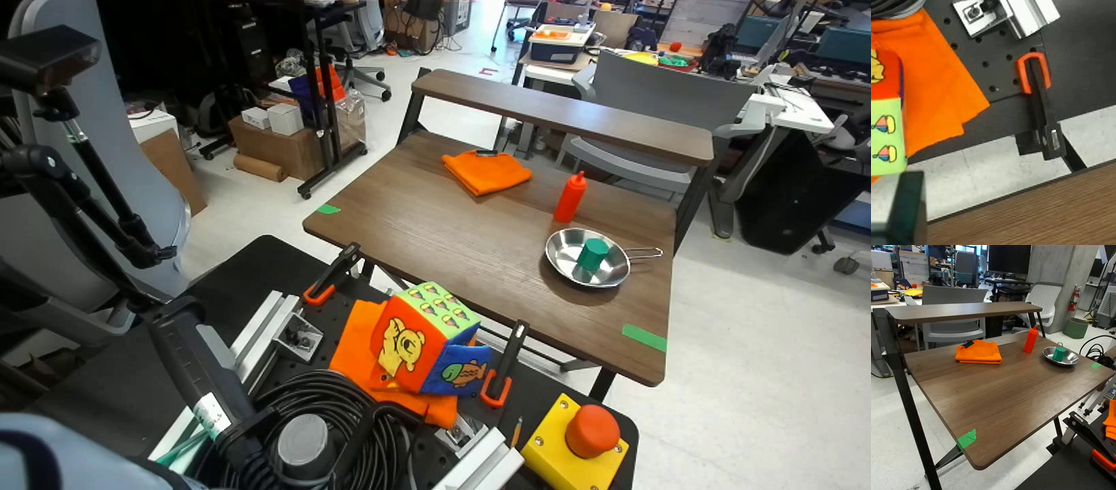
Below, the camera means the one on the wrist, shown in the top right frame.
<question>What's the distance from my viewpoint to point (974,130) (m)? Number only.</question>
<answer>0.550</answer>
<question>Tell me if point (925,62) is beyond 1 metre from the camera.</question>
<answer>no</answer>
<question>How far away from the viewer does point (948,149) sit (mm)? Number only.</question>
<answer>546</answer>
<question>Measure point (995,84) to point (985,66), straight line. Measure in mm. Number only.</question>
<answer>21</answer>
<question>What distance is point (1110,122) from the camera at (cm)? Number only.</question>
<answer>133.9</answer>
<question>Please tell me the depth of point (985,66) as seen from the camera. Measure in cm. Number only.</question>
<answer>54.5</answer>
